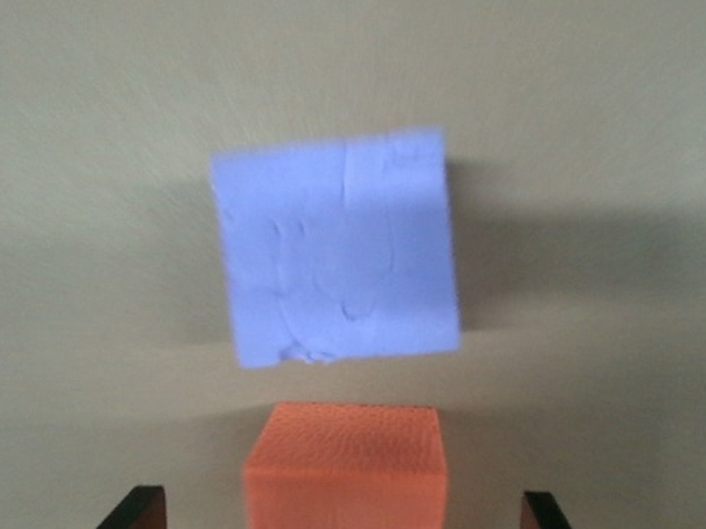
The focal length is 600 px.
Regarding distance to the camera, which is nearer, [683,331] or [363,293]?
[363,293]

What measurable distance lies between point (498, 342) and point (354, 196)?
0.094 m

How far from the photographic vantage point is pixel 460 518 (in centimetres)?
22.7

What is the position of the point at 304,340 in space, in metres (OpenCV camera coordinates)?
(-0.013, 0.021, 0.164)

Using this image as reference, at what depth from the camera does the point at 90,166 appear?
0.225 metres

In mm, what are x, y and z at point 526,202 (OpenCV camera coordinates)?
(63, -22, 215)

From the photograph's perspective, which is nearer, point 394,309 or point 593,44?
point 394,309

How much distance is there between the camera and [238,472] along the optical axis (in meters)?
0.232

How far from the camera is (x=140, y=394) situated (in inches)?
9.13

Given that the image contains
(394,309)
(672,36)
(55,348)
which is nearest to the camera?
(394,309)

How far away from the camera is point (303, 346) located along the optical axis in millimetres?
165

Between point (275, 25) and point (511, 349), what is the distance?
0.471ft

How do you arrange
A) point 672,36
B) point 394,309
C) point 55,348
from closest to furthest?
point 394,309 → point 672,36 → point 55,348

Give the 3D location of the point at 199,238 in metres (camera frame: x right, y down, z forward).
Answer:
(-0.056, -0.009, 0.225)

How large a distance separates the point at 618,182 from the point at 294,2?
0.130 m

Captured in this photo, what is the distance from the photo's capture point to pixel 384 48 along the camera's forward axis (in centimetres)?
21.3

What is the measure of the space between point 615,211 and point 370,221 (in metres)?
0.105

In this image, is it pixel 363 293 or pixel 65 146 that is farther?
pixel 65 146

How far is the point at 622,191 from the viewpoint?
0.212 meters

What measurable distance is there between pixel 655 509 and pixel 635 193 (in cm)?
12.2

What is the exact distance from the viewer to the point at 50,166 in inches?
8.90

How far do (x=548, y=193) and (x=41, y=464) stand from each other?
0.221 metres

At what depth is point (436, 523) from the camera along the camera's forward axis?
0.551 ft
